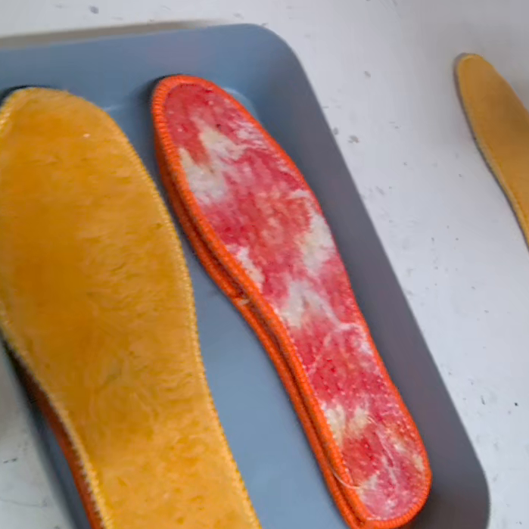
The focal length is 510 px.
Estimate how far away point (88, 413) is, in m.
0.189
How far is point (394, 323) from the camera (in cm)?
26.7
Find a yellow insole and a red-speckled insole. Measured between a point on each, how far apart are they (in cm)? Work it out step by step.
Yellow insole: at (85, 272), depth ≈ 20.4 cm
Red-speckled insole: at (241, 196), depth ≈ 25.4 cm
Gap across the image ≈ 7.2 cm
Depth gap = 25.4 - 20.4 = 5.0 cm
Total distance = √(gap across the image² + depth gap²) = √(7.2² + 5.0²) = 8.8 cm
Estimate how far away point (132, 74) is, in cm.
24.8
